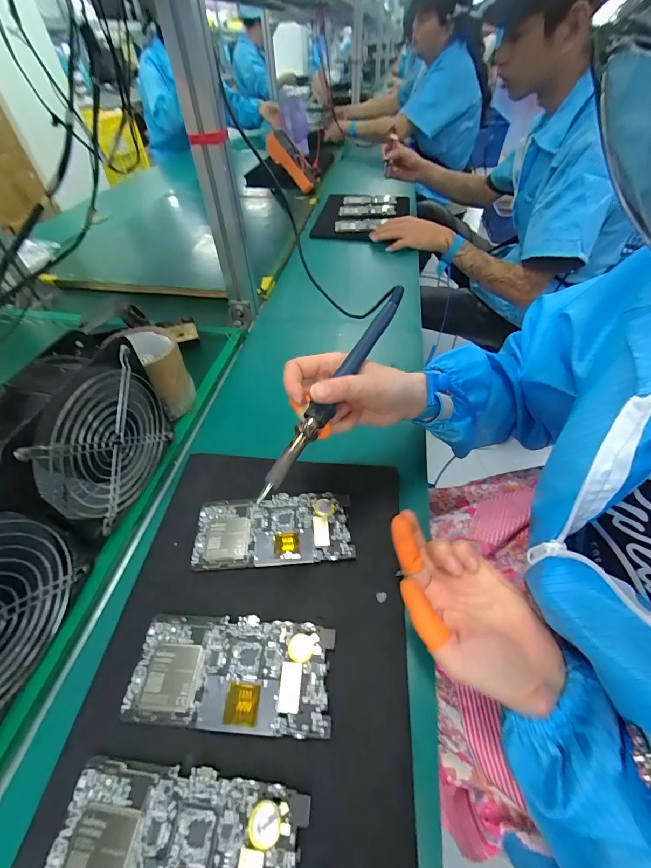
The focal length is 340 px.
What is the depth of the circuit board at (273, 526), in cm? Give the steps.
Edges: (195, 536), (348, 524)
Physical span ≈ 15.5 cm
Apparent span = √((348 - 195)² + (536 - 524)²) = 153 px
Distance = focal length × physical span / apparent span = 340 × 15.5 / 153 = 34.4 cm
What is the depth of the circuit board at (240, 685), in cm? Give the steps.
Edges: (123, 697), (330, 716)
Physical span ≈ 16.4 cm
Apparent span = √((330 - 123)² + (716 - 697)²) = 208 px
Distance = focal length × physical span / apparent span = 340 × 16.4 / 208 = 26.8 cm
